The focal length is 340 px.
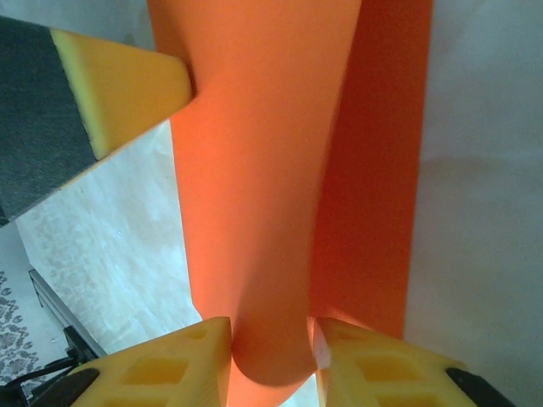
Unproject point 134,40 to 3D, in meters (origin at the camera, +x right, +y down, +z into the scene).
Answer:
(-0.056, -0.066, 0.137)

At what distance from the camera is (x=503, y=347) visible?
7.2 centimetres

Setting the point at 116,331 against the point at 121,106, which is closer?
the point at 121,106

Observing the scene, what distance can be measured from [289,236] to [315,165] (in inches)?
0.92

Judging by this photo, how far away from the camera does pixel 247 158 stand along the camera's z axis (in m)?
0.106

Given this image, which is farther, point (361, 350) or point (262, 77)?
point (262, 77)

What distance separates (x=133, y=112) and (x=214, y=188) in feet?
0.121

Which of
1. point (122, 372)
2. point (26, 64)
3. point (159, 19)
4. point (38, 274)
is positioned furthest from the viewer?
point (38, 274)

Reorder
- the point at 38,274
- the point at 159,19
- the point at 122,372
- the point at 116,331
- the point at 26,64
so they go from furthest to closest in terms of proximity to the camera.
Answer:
the point at 38,274 > the point at 116,331 > the point at 159,19 > the point at 26,64 > the point at 122,372

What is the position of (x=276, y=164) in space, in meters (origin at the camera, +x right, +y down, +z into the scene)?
(0.002, -0.011, 0.099)

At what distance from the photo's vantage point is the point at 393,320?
0.089 metres

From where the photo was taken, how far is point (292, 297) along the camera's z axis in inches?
4.01

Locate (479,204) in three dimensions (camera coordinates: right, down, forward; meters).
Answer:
(0.042, 0.000, 0.067)

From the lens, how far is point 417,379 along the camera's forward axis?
0.063 metres

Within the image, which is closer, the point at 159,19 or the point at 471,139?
the point at 471,139

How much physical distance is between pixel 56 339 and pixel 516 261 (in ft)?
2.658

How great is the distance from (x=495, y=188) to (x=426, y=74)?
1.02 inches

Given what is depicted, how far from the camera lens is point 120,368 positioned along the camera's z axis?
0.064 metres

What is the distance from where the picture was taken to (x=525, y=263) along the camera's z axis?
0.065 m

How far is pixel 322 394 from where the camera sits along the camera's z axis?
8.7 centimetres

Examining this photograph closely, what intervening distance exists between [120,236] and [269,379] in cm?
15.6

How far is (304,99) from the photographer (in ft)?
0.285
